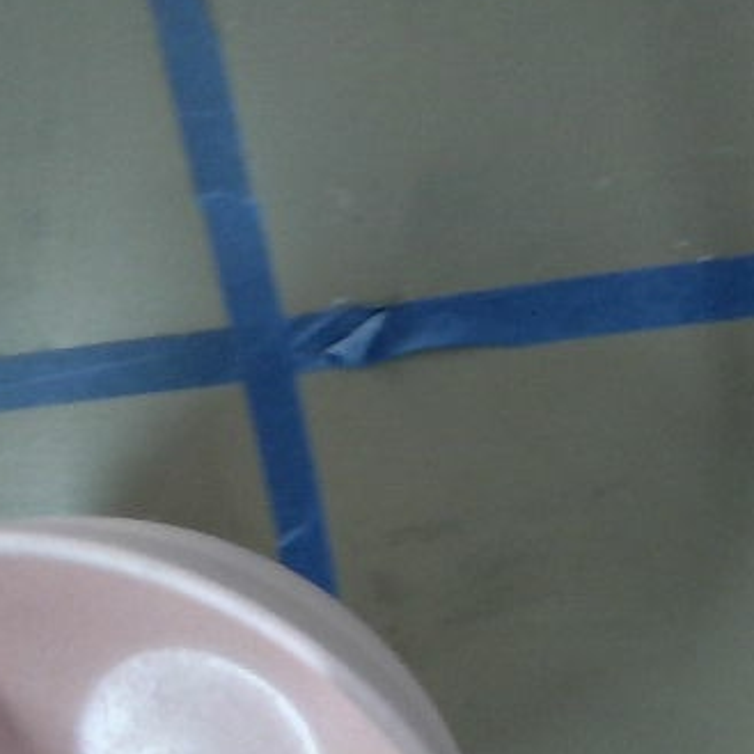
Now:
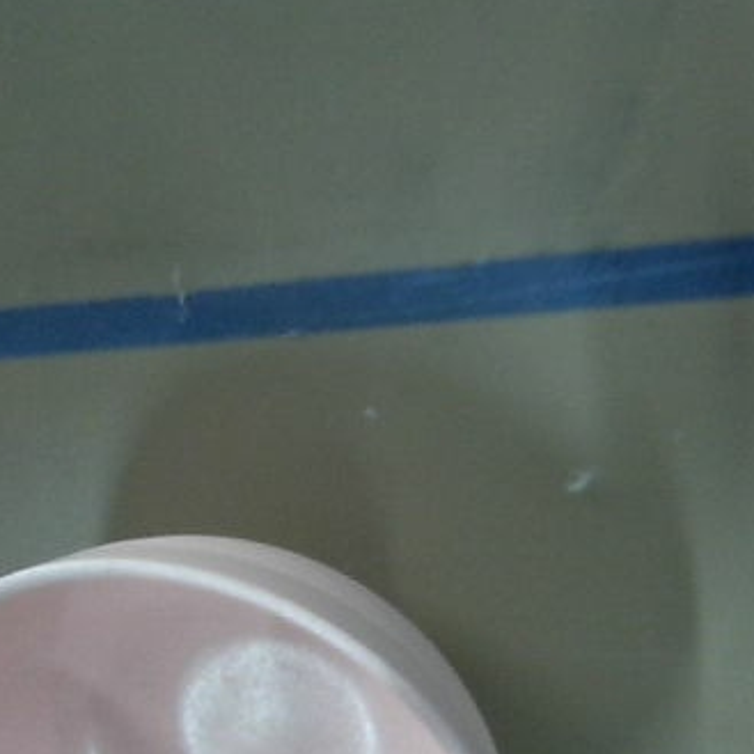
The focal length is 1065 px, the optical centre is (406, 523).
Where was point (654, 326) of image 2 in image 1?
[106, 420]
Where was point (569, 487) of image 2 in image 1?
hidden
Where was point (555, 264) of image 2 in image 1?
[6, 366]
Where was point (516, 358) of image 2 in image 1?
out of view
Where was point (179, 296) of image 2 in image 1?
out of view
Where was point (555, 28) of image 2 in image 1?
out of view
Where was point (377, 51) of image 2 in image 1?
out of view
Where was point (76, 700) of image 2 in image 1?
out of view
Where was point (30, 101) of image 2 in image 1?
out of view
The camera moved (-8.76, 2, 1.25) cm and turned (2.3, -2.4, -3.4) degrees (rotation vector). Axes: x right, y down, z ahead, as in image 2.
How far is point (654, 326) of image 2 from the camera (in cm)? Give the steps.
In image 1: (106, 420)
Lens distortion: small
Without the rotation = (106, 420) rotated by (-2.3, 2.4, 3.4) degrees = (160, 448)
Parallax in x = 160 − 654 = -494 px
Pixels from centre = 160 − 406 = -246 px
Depth = (focal length × move right − pixels from centre × move ahead) / parallax = (1065 × (-8.76) − (-246) × 1.25) / (-494) = (-9329.4 − (-307.5)) / (-494) = -9021.9 / (-494) = 18.3 cm
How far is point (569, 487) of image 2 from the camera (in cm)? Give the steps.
In image 1: hidden, so can't triangulate
Estimated depth ≈ 19.5 cm
